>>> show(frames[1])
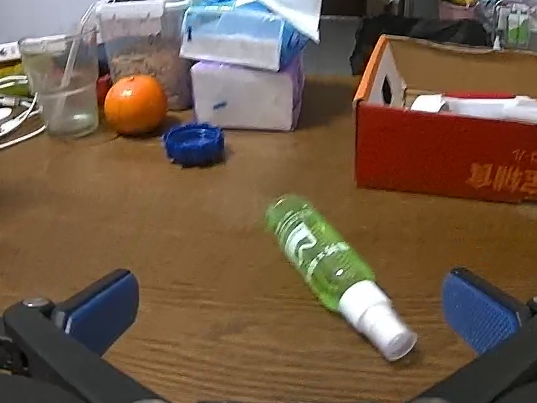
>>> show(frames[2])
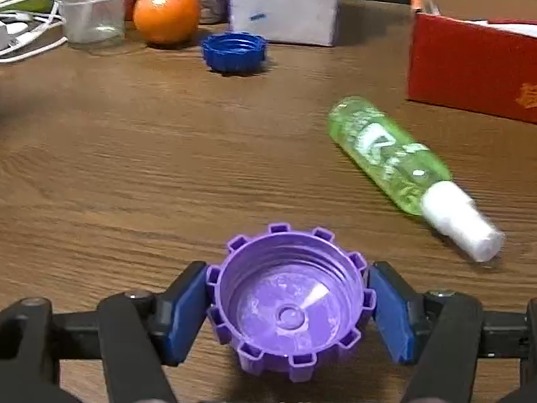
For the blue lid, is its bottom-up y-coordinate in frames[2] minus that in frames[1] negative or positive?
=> Positive.
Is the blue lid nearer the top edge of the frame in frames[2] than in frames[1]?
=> Yes.
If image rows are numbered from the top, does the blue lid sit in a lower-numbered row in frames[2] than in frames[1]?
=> Yes.
